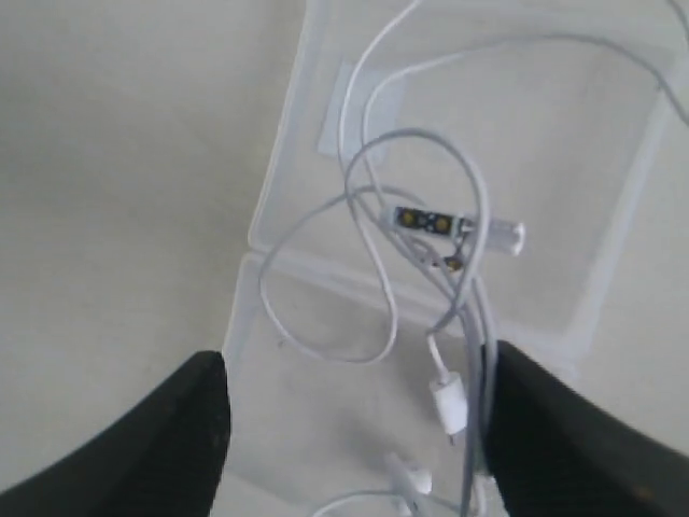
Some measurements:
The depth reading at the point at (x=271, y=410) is 0.20 m.
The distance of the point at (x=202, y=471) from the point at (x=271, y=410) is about 0.10 m.
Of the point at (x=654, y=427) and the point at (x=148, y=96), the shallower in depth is the point at (x=654, y=427).
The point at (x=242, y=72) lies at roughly 0.20 m from the camera.
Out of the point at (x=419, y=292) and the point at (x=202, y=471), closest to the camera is the point at (x=202, y=471).
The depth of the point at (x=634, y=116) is 0.15 m.
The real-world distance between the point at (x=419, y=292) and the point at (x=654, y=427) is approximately 0.08 m.
